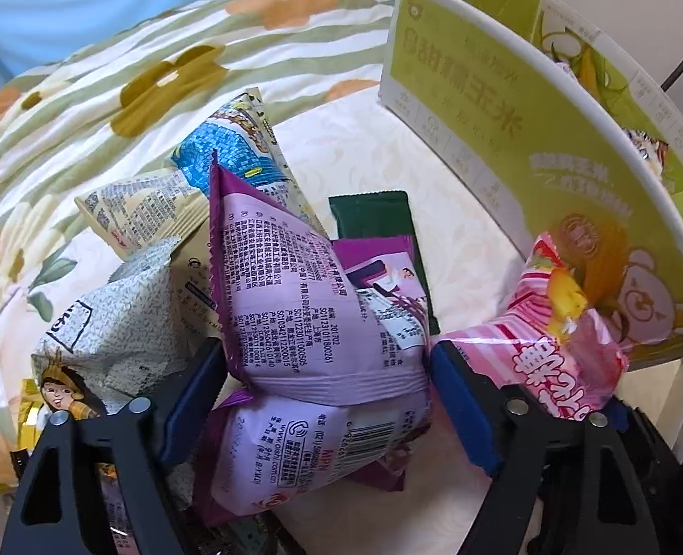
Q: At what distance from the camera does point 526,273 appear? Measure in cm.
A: 16.2 centimeters
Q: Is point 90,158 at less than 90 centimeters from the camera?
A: Yes
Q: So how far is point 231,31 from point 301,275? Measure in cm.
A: 80.1 centimeters
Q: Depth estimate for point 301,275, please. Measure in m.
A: 0.096 meters
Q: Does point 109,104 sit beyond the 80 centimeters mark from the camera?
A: No
